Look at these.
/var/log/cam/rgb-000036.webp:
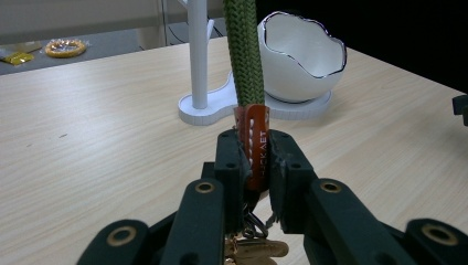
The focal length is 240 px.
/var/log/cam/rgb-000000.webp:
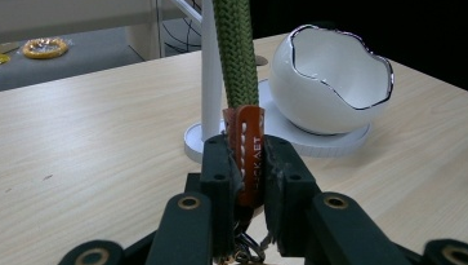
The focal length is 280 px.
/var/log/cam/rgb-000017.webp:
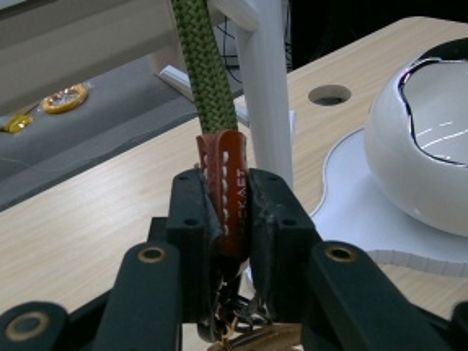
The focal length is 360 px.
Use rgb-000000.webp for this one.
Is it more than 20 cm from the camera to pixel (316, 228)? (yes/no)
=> No
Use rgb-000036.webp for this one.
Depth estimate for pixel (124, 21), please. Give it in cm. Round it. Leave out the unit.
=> 147
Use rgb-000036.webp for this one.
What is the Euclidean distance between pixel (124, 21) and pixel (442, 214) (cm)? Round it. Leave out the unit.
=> 170
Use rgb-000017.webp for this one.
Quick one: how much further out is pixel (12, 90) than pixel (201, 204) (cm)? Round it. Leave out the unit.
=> 120
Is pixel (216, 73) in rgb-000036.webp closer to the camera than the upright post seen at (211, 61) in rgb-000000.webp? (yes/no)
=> No
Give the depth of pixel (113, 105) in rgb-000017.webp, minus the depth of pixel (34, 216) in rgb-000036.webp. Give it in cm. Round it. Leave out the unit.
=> 178
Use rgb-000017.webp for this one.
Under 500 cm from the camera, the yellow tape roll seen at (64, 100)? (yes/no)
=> Yes
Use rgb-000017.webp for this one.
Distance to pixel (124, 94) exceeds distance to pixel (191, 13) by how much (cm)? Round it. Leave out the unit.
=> 198
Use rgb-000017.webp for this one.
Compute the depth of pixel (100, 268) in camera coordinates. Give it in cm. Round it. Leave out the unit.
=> 29
